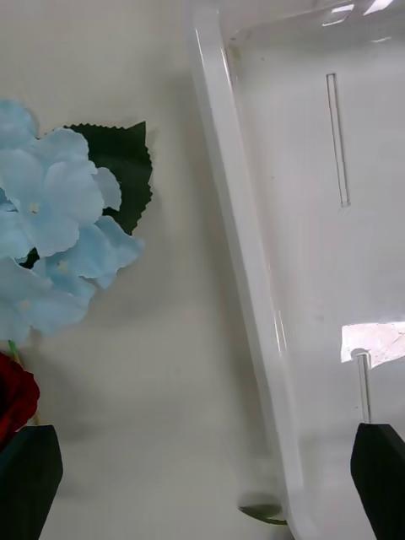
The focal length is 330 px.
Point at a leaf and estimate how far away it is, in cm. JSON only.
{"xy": [261, 512], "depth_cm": 27.5}
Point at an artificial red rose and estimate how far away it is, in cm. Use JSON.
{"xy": [18, 394], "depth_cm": 21.7}
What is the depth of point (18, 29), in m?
0.18
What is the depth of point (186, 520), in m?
0.28
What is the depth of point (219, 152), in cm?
16.4
